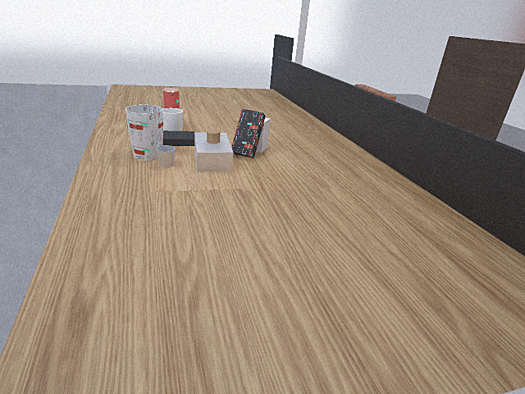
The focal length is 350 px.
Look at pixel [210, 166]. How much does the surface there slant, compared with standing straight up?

roughly 0 deg

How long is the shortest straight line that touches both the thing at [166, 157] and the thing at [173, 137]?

roughly 13 cm

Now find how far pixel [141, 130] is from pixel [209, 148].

roughly 18 cm

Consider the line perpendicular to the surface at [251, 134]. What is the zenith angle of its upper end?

roughly 58 deg

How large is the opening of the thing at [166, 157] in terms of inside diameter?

roughly 5 cm

